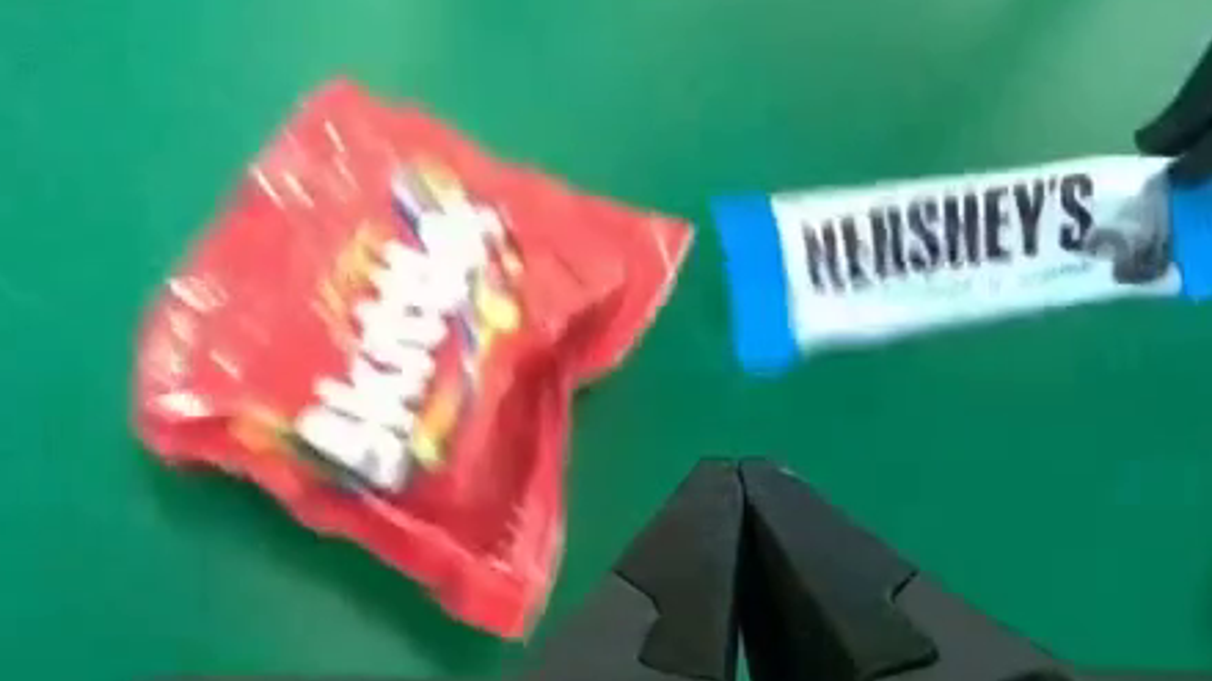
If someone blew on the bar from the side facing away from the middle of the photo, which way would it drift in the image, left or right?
Left.
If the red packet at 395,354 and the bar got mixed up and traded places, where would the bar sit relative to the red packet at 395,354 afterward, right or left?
Left.
